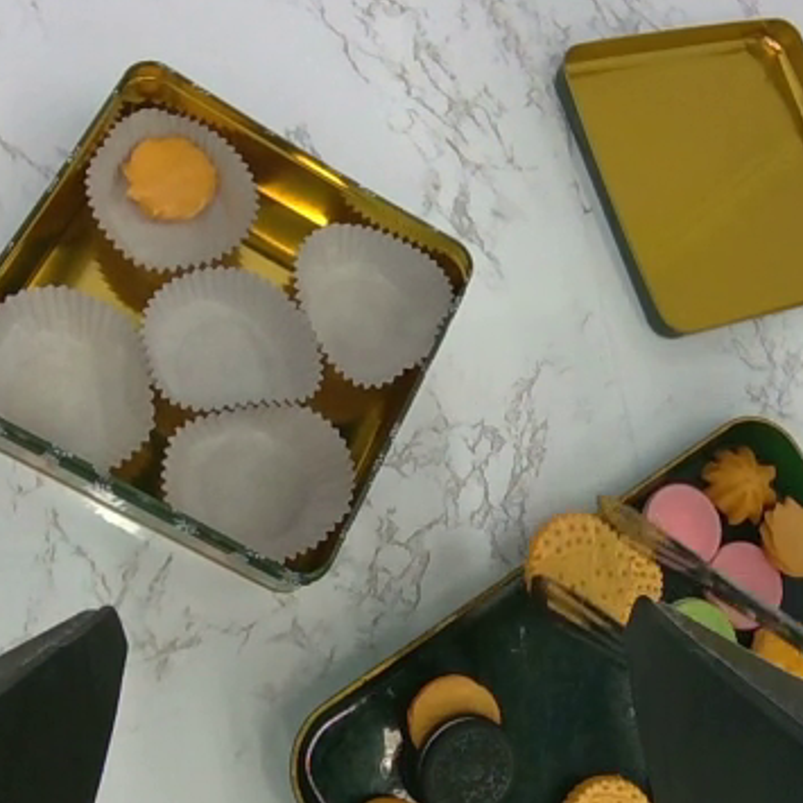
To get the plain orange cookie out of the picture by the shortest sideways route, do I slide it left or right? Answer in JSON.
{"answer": "left"}

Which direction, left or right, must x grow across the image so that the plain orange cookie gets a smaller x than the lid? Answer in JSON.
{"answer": "right"}

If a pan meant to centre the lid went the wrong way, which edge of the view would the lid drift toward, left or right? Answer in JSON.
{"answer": "right"}

